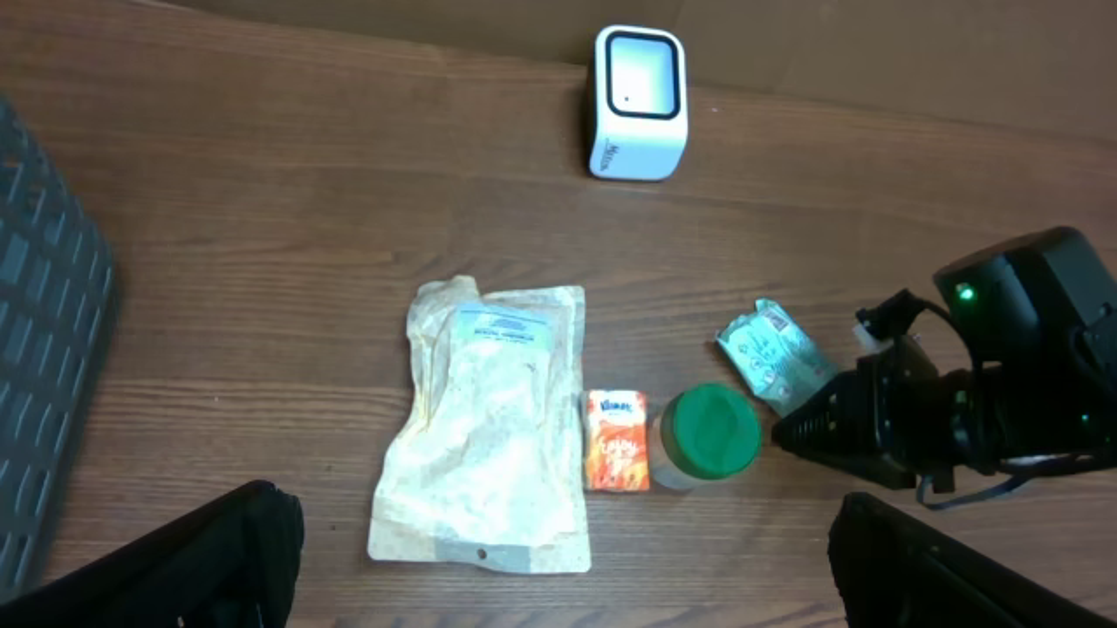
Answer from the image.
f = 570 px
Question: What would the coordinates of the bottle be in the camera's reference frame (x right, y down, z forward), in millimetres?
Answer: (99, 82, 392)

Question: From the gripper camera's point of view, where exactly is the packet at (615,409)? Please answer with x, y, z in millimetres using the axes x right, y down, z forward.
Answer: (42, 72, 441)

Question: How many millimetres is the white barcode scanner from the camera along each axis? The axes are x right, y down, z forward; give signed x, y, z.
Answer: (72, -227, 528)

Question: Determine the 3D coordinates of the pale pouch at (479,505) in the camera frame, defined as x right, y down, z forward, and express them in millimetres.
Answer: (-58, 135, 403)

